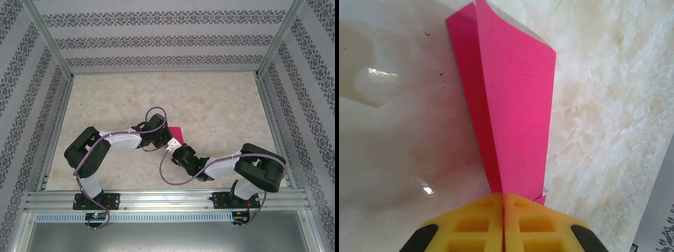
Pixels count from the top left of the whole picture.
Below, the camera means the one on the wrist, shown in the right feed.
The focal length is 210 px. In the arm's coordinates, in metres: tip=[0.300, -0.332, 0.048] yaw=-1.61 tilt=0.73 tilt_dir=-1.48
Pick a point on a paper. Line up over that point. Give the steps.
Paper: pixel (514, 104)
Going straight down, the gripper lands at: (465, 172)
Offset right in the picture ≈ 0.034 m
Offset up in the picture ≈ 0.034 m
Picture right, in the arm's axes = (cos(yaw), sin(yaw)) = (cos(-1.61), sin(-1.61)) = (-0.039, -0.999)
Picture up, in the arm's axes = (-sin(yaw), cos(yaw)) = (0.999, -0.039)
Move = offset right × picture right + offset up × picture up = 0.034 × (-0.039, -0.999) + 0.034 × (0.999, -0.039) = (0.033, -0.035) m
New position = tip + move = (0.300, -0.332) + (0.033, -0.035) = (0.333, -0.367) m
Distance to move = √(0.033² + (-0.035)²) = 0.048 m
Already lined up (within 0.02 m)? 0.048 ≥ 0.02, so no
